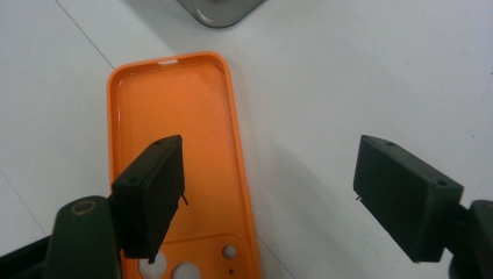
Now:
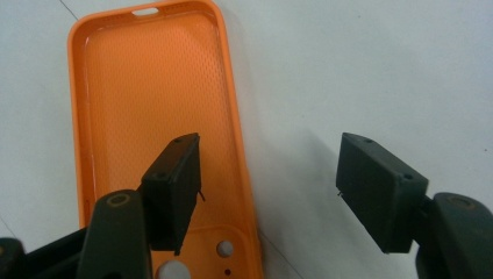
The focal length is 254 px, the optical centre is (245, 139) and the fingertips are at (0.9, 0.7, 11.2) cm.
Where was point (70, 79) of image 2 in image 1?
[107, 113]
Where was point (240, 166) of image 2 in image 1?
[241, 182]
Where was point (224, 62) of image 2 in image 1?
[229, 99]
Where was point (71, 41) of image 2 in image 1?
[110, 83]
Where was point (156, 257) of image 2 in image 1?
[170, 259]
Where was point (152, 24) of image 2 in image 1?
[173, 71]
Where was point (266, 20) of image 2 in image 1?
[262, 68]
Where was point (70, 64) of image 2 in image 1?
[108, 102]
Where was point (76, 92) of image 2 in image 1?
[111, 123]
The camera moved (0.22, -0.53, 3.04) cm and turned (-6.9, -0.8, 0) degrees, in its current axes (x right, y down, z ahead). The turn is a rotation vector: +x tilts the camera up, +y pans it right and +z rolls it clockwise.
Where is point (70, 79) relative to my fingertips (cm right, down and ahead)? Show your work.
Match in image 1: (107, 113)
Lens distortion: small
Corrected for the turn = (107, 113) rotated by (6.9, 0.8, 0) degrees = (109, 82)
Shift in x = 109 - 70 = 39 px
Pixels from centre = 109 - 245 = -136 px
Depth = (focal length * move right - pixels from centre * move ahead) / shift = (254 * 0.22 - (-136) * 3.04) / 39 = (55.88 - (-413.44)) / 39 = 469.32 / 39 = 12.0 cm
Right of the camera = (x - centre x) * depth / focal length = (70 - 245) * 12.0 / 254 = -8.3 cm
Down from the camera = (y - centre y) * depth / focal length = (79 - 139) * 12.0 / 254 = -2.8 cm
Offset = (right, down, depth) - fingertips = (-8.3, -2.8, 12.0) - (0.9, 0.7, 11.2) = (-9.2, -3.5, 0.8) cm
Between the fingers? no
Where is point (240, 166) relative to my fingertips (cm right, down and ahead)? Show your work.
Match in image 1: (241, 182)
Lens distortion: small
Corrected for the turn = (241, 182) rotated by (6.9, 0.8, 0) degrees = (245, 151)
Shift in y = 151 - 166 = -15 px
Pixels from centre = 151 - 139 = 12 px
Depth = (focal length * move down - pixels from centre * move ahead) / shift = (254 * (-0.53) - 12 * 3.04) / (-15) = (-134.62 - 36.48) / (-15) = -171.1 / (-15) = 11.4 cm
Right of the camera = (x - centre x) * depth / focal length = (240 - 245) * 11.4 / 254 = -0.2 cm
Down from the camera = (y - centre y) * depth / focal length = (166 - 139) * 11.4 / 254 = 1.2 cm
Offset = (right, down, depth) - fingertips = (-0.2, 1.2, 11.4) - (0.9, 0.7, 11.2) = (-1.1, 0.5, 0.2) cm
Between the fingers? yes
